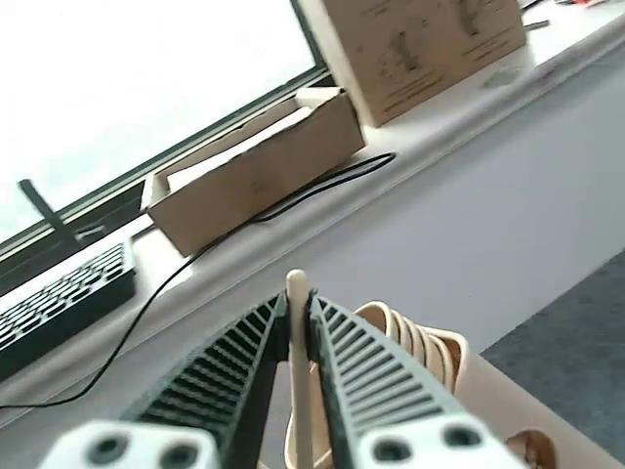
The white ledge at x=439, y=148 is how far from point x=394, y=197? Answer: 0.063 m
Tell me the distance from the camera to the white ledge at x=439, y=148. Answer: 0.411 m
Please tell me the depth of point x=171, y=318 as seen from the camera. Answer: 0.376 m
what depth is point x=96, y=372 at Answer: 0.373 m
What's the range from the camera to point x=40, y=132? Answer: 1.104 m
Could you estimate how far point x=149, y=21 is from the camera? Answer: 1.099 m
Say which is more distant from the camera: point x=66, y=346 or point x=429, y=393. Answer: Point x=66, y=346
What's the range from the camera to point x=394, y=197? Answer: 0.409 m
